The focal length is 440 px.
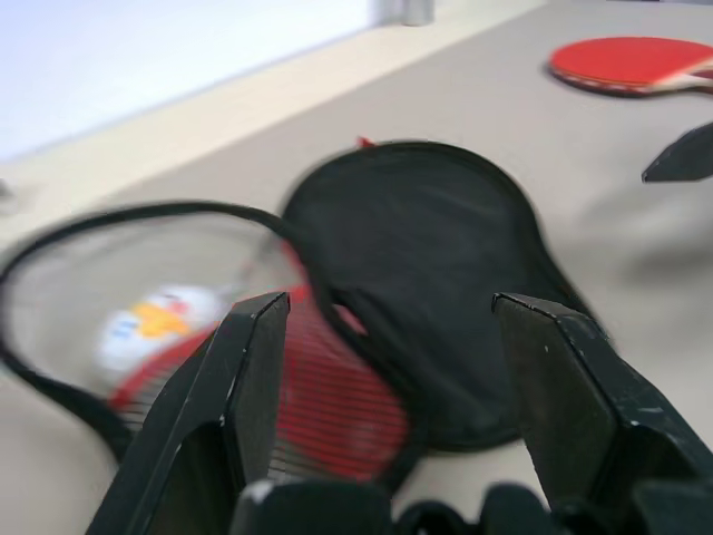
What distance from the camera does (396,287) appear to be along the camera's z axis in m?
0.26

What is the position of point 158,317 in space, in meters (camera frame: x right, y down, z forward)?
(-0.101, 0.023, 0.224)

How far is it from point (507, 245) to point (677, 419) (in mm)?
229

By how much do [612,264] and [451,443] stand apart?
0.16 m

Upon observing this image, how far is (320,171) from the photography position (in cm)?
35.8

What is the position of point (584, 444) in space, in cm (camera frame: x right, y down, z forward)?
(3.5, 2.6, 6.6)

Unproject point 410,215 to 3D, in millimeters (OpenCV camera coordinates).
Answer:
(39, -41, 312)

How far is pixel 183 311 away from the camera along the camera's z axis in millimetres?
231

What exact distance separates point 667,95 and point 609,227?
0.794 ft

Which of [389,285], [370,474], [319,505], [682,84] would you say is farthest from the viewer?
[682,84]

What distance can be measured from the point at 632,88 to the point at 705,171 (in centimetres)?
26.1

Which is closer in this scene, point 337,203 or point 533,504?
point 533,504

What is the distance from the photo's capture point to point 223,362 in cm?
6.8

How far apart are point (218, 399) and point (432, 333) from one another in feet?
0.59

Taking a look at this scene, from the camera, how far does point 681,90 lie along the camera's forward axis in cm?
42.5

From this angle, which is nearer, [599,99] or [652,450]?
[652,450]

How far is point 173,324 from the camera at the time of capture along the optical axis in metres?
0.22

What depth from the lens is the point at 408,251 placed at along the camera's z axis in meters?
0.28

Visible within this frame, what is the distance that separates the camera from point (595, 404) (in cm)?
6.4

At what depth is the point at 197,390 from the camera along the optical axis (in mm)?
64

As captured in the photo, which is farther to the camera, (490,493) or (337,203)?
(337,203)

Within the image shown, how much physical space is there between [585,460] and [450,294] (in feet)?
0.62

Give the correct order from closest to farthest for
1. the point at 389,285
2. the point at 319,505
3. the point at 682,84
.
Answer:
the point at 319,505
the point at 389,285
the point at 682,84
